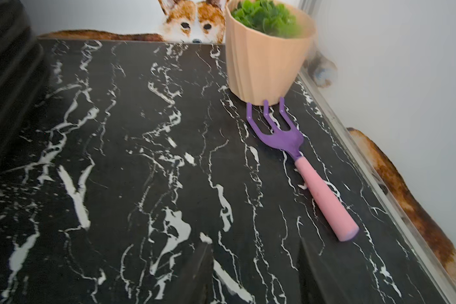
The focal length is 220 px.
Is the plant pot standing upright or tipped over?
The plant pot is standing upright.
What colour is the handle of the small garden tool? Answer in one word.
Pink
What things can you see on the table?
A potted green plant, a small hand rake and a dark ridged object.
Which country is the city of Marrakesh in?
Marrakesh is in Morocco.
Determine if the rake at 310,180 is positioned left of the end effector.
no
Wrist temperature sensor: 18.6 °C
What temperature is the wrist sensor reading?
18.6 °C
